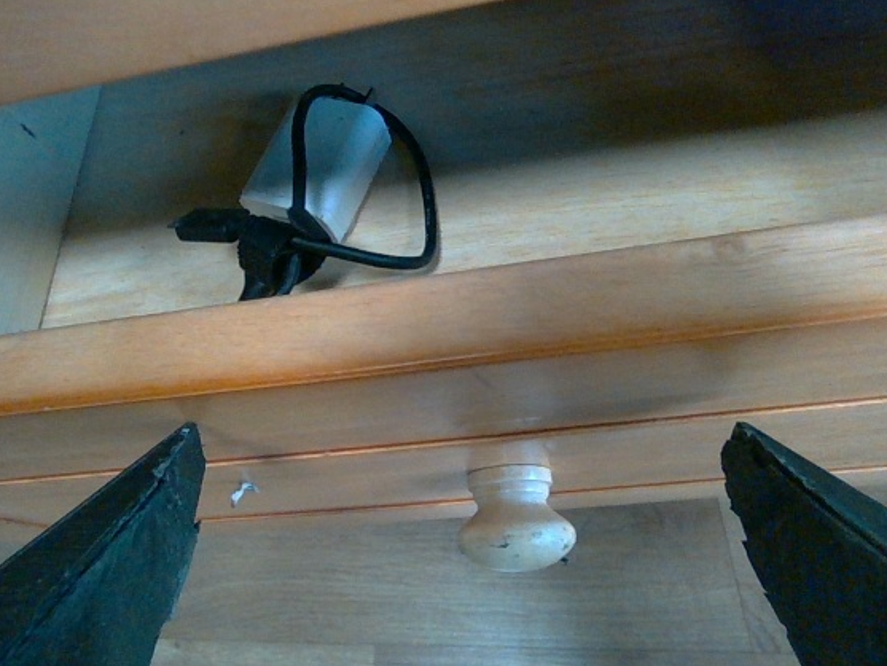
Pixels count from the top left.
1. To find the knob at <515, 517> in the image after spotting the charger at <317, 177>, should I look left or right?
right
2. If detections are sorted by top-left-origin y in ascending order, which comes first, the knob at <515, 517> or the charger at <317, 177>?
the charger
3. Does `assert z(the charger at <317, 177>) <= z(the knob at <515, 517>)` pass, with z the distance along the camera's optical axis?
no
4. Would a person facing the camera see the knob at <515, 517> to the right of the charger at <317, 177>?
no
